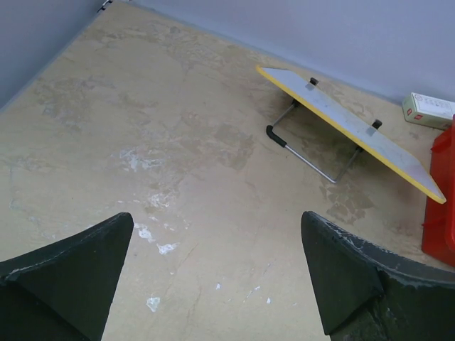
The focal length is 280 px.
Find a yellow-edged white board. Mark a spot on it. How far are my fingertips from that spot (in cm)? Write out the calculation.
Where the fingertips would meet: at (215, 219), depth ~ 14.8 cm
Yellow-edged white board: at (321, 106), depth ~ 39.8 cm
Forward = object depth - fingertip depth = 39.8 - 14.8 = 25.0 cm
Right of the fingertips ~ 13.9 cm
Down from the fingertips ~ -12.1 cm
Straight-line distance = sqrt(forward**2 + right**2 + down**2) = sqrt(25.0**2 + 13.9**2 + (-12.1)**2) = 31.1 cm
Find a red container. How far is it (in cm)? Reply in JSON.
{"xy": [438, 241], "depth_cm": 41.8}
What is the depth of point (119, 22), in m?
0.573
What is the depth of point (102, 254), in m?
0.111
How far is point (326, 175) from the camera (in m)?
0.481
